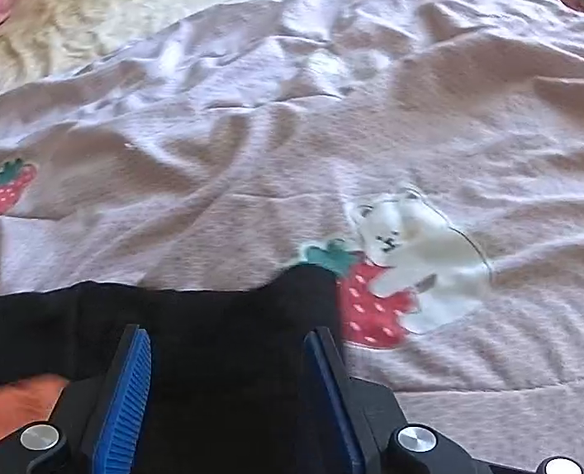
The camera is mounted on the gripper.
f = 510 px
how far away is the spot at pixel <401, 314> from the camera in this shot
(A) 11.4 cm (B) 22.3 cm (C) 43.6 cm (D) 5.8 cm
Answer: B
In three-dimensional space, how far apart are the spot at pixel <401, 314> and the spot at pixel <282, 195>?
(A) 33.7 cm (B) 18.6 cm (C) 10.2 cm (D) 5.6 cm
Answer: C
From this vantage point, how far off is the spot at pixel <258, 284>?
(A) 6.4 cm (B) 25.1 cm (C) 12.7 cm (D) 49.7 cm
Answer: B
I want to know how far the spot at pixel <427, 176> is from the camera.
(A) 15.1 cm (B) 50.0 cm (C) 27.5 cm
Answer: C
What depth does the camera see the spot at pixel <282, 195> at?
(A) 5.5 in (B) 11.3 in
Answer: B
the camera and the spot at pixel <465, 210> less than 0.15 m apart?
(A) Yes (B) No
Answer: B
